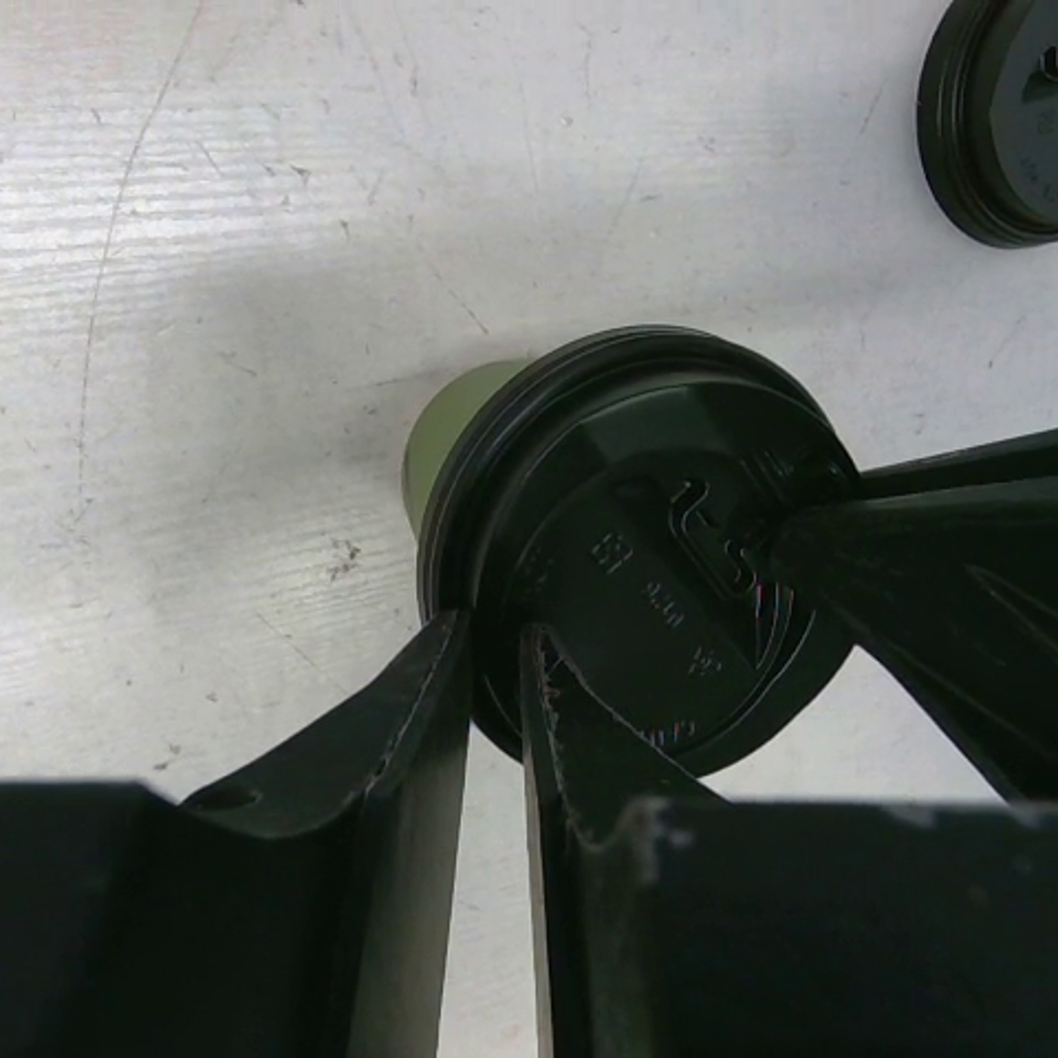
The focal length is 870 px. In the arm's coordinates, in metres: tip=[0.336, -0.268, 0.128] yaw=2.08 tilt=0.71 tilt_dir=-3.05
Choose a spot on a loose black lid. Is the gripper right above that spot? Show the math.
Loose black lid: pixel (1048, 111)
Spot straight below the gripper: (493, 638)
Gap right in the picture ≈ 0.207 m
Gap up in the picture ≈ 0.119 m
Picture right, in the arm's axes = (cos(yaw), sin(yaw)) = (cos(2.08), sin(2.08)) = (-0.487, 0.873)
Picture up, in the arm's axes = (-sin(yaw), cos(yaw)) = (-0.873, -0.487)
Move = gap right * picture right + gap up * picture up = 0.207 * (-0.487, 0.873) + 0.119 * (-0.873, -0.487) = (-0.205, 0.123) m
Target = tip + move = (0.336, -0.268) + (-0.205, 0.123) = (0.131, -0.145) m
Length of the move = sqrt((-0.205)^2 + 0.123^2) = 0.239 m
Lined up (within 0.02 m)? 0.239 >= 0.02, so no
